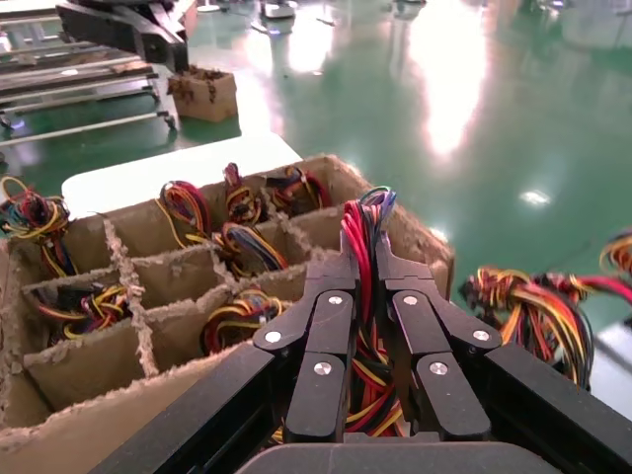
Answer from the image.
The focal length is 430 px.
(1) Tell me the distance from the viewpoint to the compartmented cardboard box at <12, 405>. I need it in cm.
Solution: 32.6
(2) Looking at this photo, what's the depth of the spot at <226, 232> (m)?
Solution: 0.451
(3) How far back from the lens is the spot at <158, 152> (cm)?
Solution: 308.9
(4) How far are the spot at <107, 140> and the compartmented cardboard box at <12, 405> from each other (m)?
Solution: 3.342
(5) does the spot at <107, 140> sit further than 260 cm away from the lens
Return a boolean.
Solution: true
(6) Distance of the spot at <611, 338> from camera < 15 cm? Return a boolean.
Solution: false
